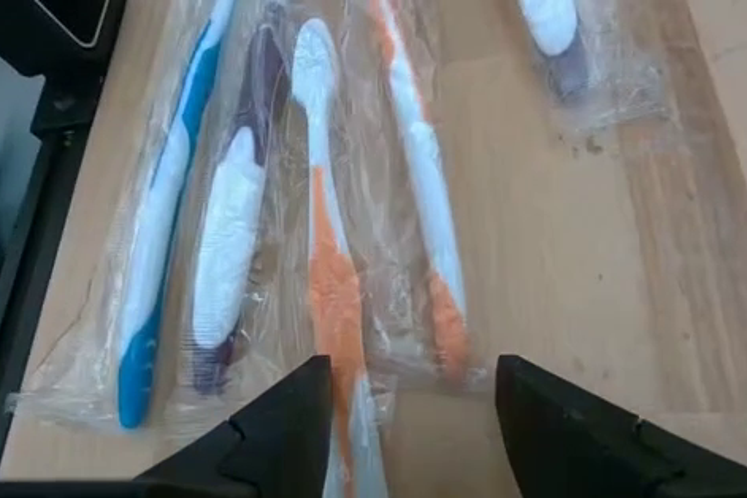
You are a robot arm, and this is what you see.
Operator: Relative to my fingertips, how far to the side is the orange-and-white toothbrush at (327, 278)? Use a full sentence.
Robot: The left-right offset of the orange-and-white toothbrush at (327, 278) with respect to the end effector is 1.9 centimeters left.
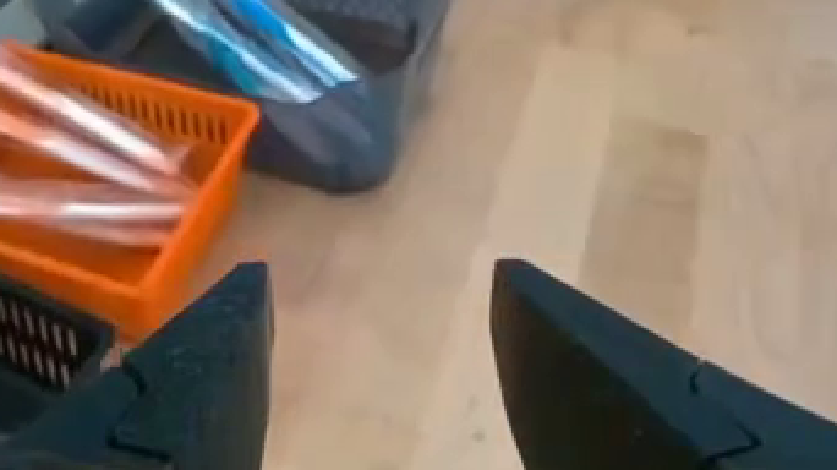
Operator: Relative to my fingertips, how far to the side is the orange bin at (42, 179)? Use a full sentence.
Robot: The left-right offset of the orange bin at (42, 179) with respect to the end effector is 12.8 centimeters left.
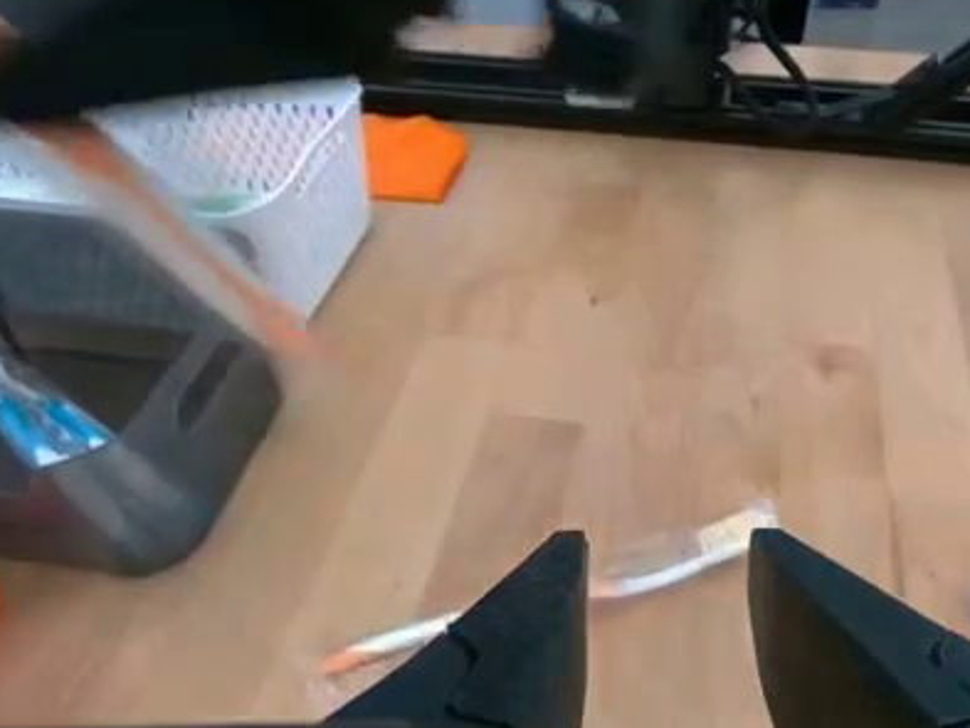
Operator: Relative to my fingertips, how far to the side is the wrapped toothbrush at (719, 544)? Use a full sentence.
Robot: The left-right offset of the wrapped toothbrush at (719, 544) with respect to the end effector is 4.4 centimeters right.
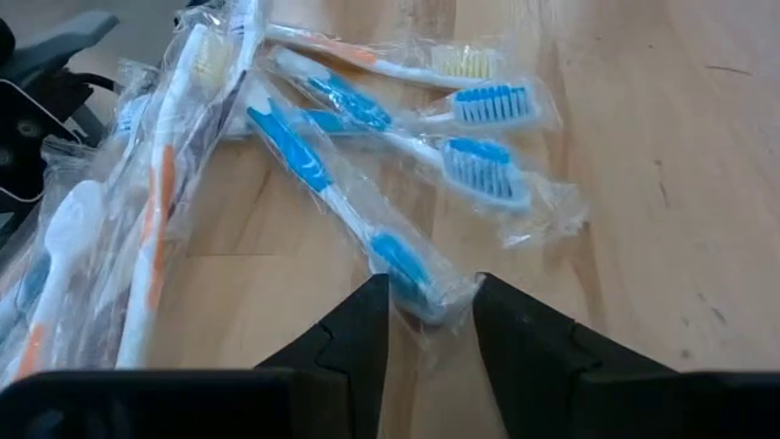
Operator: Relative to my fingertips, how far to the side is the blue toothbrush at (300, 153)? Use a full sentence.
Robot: The left-right offset of the blue toothbrush at (300, 153) with respect to the end effector is 4.5 centimeters left.
